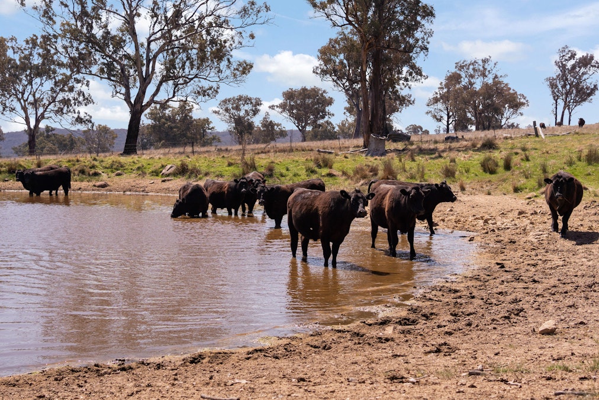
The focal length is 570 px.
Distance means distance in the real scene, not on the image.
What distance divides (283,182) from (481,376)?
22.2 metres

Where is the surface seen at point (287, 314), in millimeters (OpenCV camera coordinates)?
(-169, 1675, 8297)

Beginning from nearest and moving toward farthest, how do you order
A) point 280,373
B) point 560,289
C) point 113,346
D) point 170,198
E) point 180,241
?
point 280,373, point 113,346, point 560,289, point 180,241, point 170,198

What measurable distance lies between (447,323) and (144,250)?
26.9 ft

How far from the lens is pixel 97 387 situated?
218 inches

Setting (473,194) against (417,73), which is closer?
(473,194)

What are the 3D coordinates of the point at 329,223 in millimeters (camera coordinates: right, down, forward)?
(609, 482, 11523)

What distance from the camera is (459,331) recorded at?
718 centimetres

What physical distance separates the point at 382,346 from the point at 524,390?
213 cm

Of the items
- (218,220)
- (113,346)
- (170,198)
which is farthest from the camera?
(170,198)

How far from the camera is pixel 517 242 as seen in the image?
45.0 ft

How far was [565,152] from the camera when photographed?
2586cm

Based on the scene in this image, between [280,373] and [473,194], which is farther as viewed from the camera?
[473,194]

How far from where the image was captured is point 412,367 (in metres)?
5.71

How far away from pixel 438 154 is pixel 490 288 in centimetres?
2400

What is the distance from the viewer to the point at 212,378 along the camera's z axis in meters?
5.72

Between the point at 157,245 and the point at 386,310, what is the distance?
7609 millimetres

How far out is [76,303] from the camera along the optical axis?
873 cm

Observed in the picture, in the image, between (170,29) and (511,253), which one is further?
(170,29)

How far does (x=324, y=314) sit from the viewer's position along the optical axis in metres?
8.31

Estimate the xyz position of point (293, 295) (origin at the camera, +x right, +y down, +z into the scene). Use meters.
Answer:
(-0.10, 1.59, 9.41)

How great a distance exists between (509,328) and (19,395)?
561 centimetres

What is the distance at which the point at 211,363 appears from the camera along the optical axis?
6230 mm
